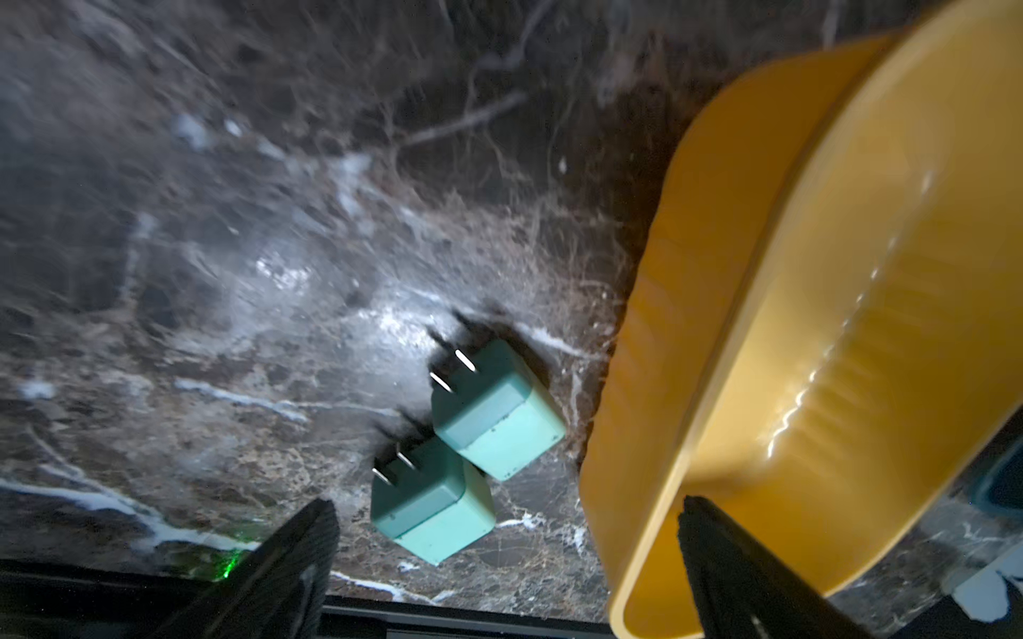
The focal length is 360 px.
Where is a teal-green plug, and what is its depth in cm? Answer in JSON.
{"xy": [498, 420], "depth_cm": 14.1}
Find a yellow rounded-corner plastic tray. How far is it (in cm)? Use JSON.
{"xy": [815, 376], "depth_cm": 21.1}
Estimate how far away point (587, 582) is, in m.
0.262
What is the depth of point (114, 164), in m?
0.103
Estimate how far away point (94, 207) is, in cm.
10.6
